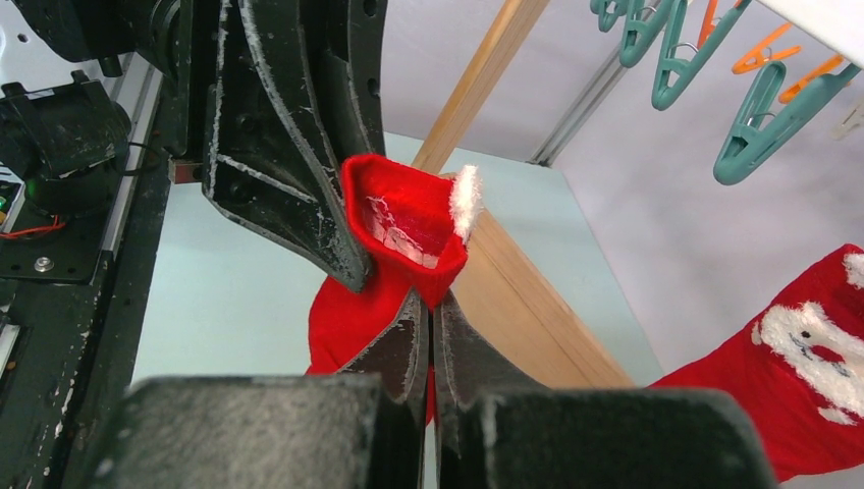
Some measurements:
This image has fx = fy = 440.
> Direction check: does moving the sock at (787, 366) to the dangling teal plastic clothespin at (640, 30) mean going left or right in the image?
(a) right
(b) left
(b) left
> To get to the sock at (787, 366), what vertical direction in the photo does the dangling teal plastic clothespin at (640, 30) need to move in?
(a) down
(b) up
(a) down
